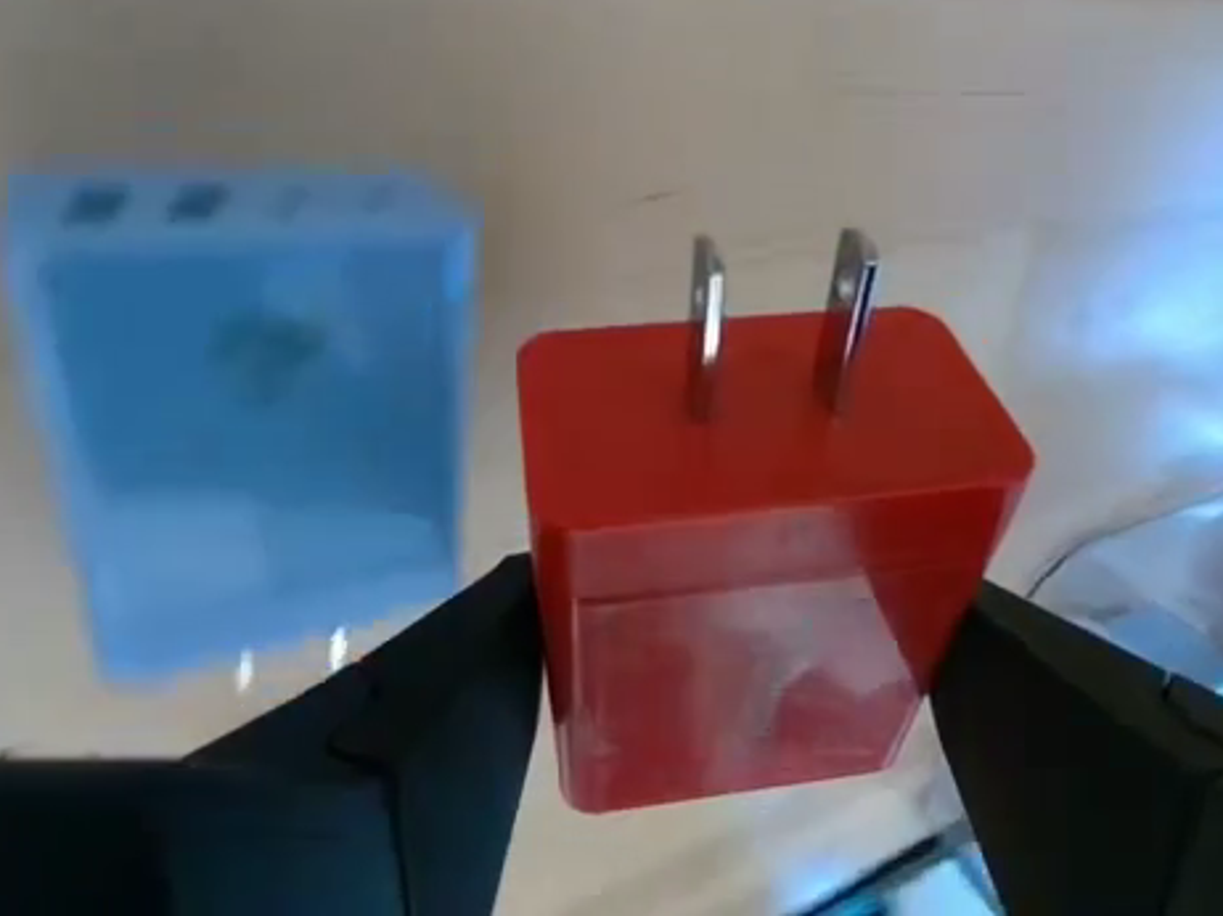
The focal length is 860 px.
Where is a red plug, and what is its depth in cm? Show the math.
Position in the image: (755, 551)
Edges: (530, 542), (1029, 481)
Size in the image = √((1029 - 530)² + (542 - 481)²) = 503 px
True size ≈ 4.4 cm
Depth = focal length × true size / size in the image = 860 × 4.4 / 503 = 7.5 cm
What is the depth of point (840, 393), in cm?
7.8
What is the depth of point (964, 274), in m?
0.19
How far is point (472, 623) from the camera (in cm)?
8.4
